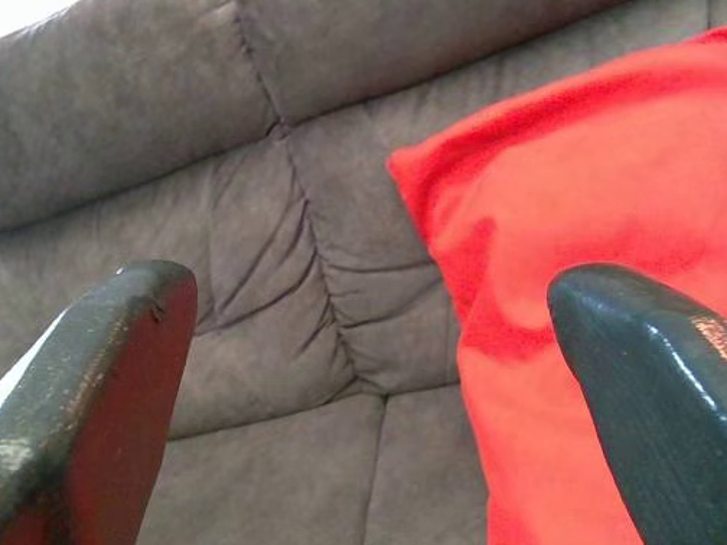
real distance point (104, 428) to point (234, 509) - 58 cm
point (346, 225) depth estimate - 63 cm
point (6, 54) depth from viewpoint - 61 cm
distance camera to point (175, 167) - 66 cm
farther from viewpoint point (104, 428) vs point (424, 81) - Point (424, 81)
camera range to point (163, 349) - 8 cm
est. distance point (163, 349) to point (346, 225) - 55 cm
